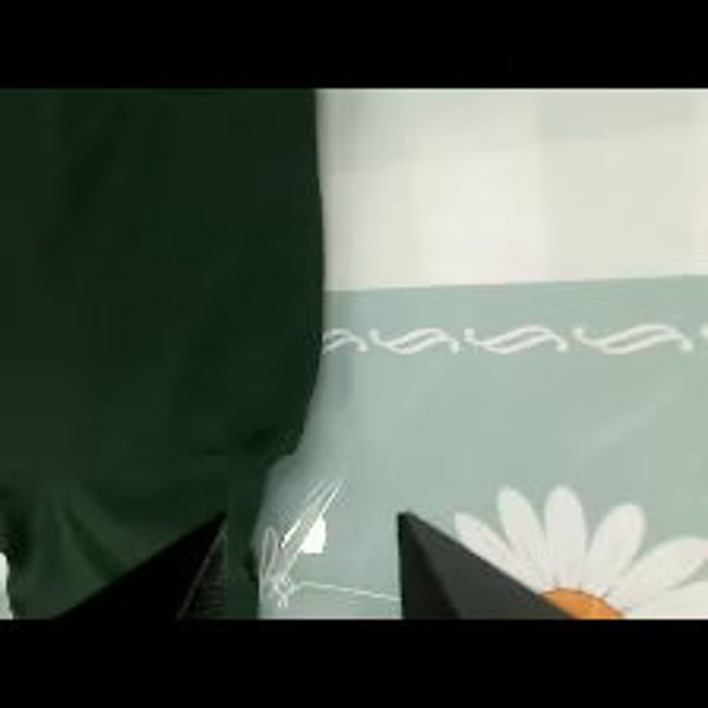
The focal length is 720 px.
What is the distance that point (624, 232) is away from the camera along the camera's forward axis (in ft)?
0.701

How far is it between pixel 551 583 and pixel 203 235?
19.1 centimetres

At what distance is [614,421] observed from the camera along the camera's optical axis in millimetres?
242

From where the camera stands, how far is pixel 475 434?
269 mm

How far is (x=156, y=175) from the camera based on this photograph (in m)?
0.280

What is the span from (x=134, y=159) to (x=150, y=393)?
0.104 m

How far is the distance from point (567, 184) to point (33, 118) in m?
0.210

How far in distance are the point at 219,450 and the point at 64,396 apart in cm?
9.0

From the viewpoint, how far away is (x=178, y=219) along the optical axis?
0.284 metres

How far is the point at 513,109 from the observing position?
0.698ft

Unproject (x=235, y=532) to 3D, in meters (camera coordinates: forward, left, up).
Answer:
(0.344, 0.034, -0.066)

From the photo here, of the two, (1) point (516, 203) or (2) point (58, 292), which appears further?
(2) point (58, 292)

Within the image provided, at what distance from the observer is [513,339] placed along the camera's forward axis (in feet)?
0.805

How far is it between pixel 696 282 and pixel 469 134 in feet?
0.262

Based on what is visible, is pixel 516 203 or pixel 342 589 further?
pixel 342 589

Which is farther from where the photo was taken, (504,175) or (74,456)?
(74,456)

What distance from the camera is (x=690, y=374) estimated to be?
8.82 inches

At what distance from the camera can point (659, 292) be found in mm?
217

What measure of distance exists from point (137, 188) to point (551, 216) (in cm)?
15.9

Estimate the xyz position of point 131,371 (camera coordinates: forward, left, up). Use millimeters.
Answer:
(332, 81, 10)

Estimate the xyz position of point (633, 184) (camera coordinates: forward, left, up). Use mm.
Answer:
(207, -93, 59)
